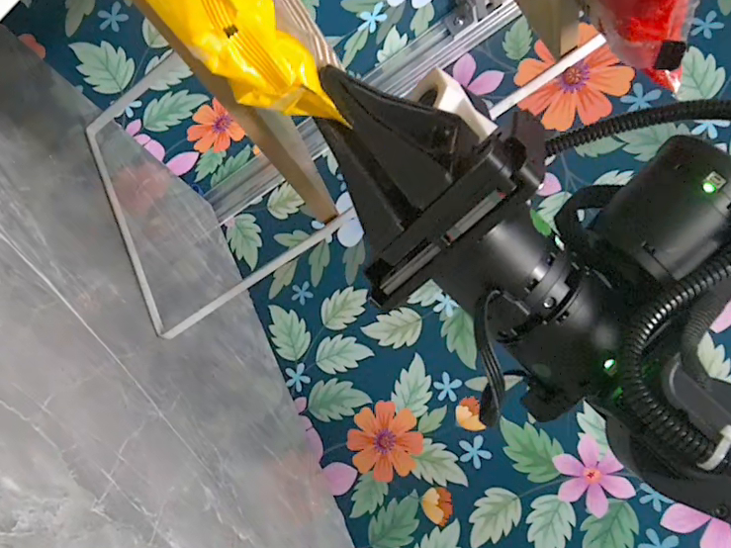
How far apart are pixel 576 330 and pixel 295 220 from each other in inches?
23.01

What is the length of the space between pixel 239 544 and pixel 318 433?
1.213 ft

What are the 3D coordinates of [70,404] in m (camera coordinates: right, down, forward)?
(-0.164, 0.067, 0.339)

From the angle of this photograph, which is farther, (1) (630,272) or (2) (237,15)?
(1) (630,272)

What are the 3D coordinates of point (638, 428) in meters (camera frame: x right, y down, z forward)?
(0.128, 0.073, 0.345)

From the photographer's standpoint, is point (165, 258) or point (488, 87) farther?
point (488, 87)

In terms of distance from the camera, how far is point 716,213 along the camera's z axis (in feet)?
1.20

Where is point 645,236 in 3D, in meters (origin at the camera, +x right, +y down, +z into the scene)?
(0.132, -0.014, 0.365)

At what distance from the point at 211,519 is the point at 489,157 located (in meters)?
0.28

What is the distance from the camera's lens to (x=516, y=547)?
71.8cm

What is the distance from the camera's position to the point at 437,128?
32.6 cm

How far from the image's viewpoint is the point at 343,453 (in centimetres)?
79.5

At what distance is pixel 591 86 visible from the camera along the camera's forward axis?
83.5 cm

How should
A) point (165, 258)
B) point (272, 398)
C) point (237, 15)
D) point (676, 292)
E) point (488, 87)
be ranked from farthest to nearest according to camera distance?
point (488, 87) > point (272, 398) > point (165, 258) > point (676, 292) > point (237, 15)

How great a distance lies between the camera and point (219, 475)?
1.541ft

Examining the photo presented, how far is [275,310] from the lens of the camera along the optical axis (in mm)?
872

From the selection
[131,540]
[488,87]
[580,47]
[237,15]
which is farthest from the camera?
[488,87]

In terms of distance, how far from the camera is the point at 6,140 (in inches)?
16.80

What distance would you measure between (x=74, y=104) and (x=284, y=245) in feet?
1.18

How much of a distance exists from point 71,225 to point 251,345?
28.8cm

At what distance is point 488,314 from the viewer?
356 mm

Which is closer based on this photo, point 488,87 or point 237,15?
point 237,15

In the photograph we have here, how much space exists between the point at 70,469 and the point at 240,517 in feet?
0.60
